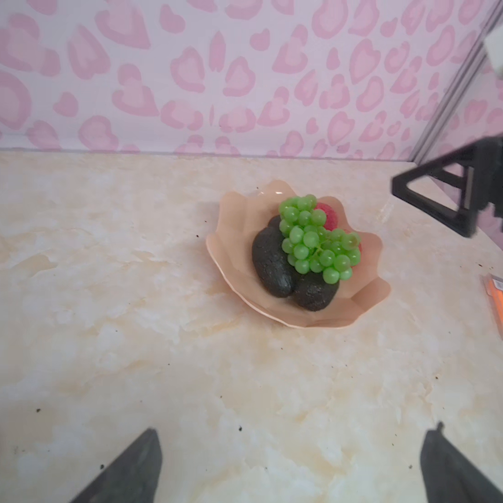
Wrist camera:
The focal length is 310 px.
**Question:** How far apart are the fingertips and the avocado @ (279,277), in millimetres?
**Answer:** 300 mm.

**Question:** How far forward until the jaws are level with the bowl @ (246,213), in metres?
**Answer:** 0.376 m.

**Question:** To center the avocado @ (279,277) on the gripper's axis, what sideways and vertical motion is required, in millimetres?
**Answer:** Left 9 mm, down 94 mm.

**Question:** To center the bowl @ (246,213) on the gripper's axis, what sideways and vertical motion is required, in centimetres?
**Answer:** Left 5.8 cm, down 4.1 cm.

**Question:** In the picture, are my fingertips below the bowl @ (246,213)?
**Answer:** Yes.

